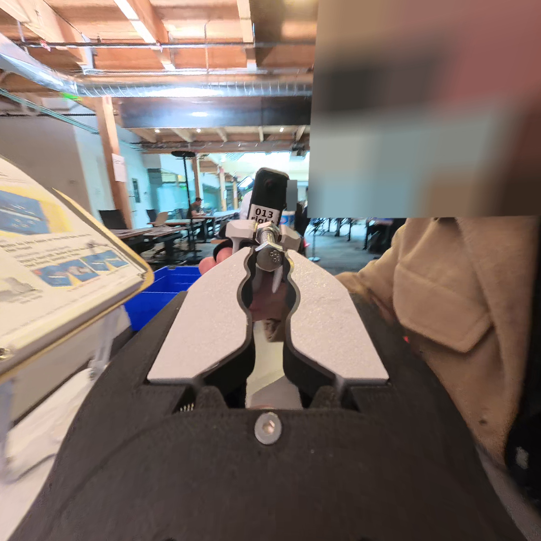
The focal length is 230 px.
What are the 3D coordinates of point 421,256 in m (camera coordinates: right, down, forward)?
(0.212, -0.020, 0.318)

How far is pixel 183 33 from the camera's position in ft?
10.61

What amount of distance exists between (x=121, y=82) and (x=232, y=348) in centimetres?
464.5

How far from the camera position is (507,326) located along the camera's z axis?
0.695 feet

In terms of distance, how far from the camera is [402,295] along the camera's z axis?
1.116 ft

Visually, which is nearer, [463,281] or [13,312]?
[13,312]

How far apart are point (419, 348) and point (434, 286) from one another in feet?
0.37

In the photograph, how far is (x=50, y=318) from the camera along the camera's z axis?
225 millimetres

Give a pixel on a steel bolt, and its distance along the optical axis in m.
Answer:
[269,257], 0.135 m

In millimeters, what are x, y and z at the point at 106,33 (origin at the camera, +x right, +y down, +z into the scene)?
(-2339, -3389, 3240)

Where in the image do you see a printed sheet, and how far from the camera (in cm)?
(58, 263), 27.8 cm

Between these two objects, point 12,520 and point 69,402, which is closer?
point 12,520

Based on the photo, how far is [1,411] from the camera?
204 millimetres

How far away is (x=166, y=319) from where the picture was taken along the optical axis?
3.17 inches

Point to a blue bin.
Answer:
(164, 290)

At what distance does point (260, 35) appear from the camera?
3171 millimetres

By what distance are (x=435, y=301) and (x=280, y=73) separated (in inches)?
161.95

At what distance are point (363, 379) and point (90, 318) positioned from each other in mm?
309

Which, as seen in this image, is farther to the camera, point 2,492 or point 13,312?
point 2,492

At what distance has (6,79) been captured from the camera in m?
3.55
